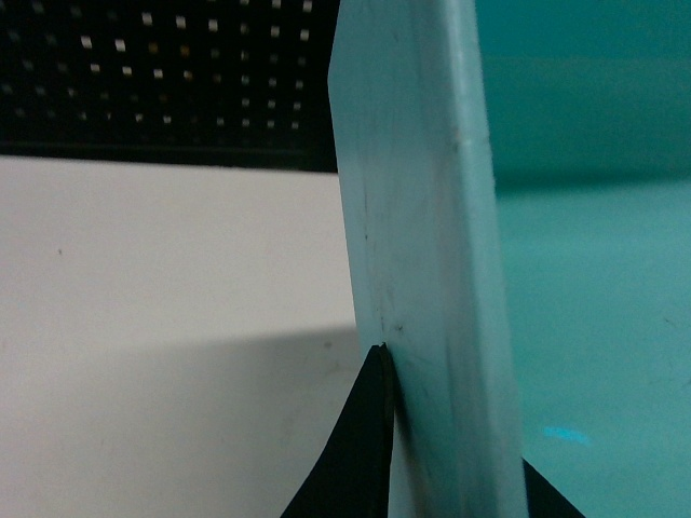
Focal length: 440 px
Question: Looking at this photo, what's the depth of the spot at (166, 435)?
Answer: 26.2 centimeters

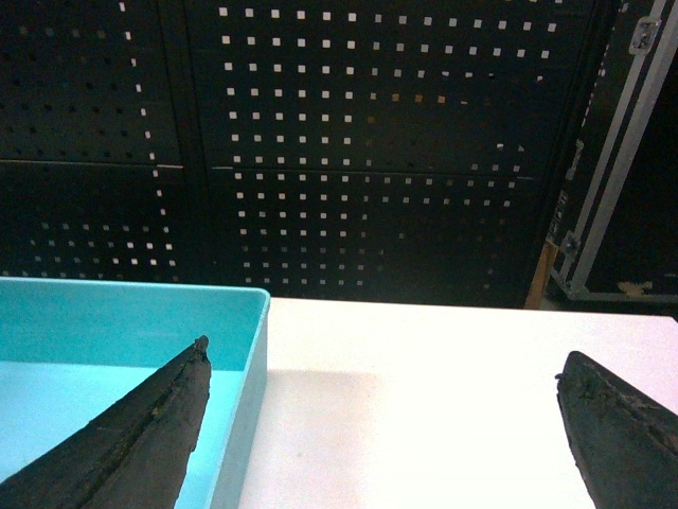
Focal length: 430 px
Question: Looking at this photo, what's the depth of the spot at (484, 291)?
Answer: 87.4 centimeters

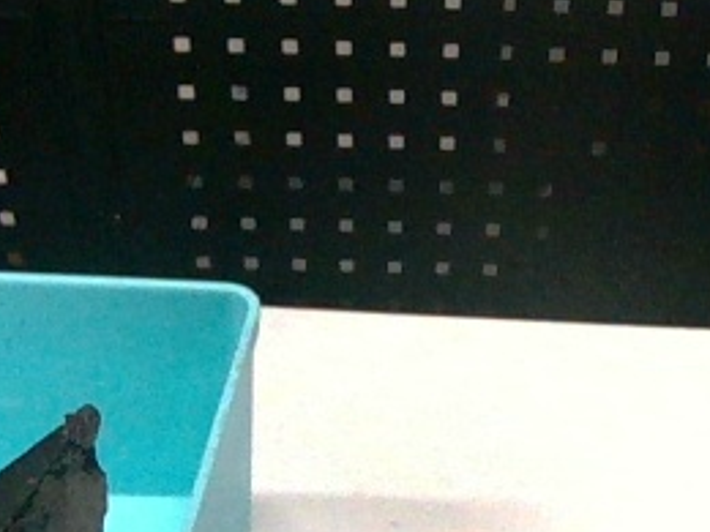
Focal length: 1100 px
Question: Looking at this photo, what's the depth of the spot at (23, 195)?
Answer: 85.1 centimeters

